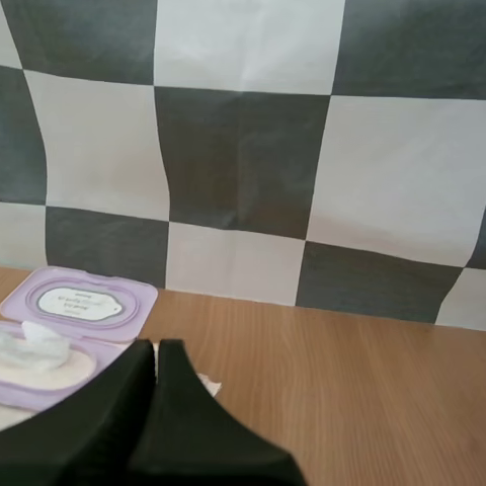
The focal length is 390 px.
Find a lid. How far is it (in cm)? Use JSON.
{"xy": [76, 303], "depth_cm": 30.3}
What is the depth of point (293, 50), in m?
0.327
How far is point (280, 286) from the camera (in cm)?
45.4
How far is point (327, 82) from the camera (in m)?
0.333
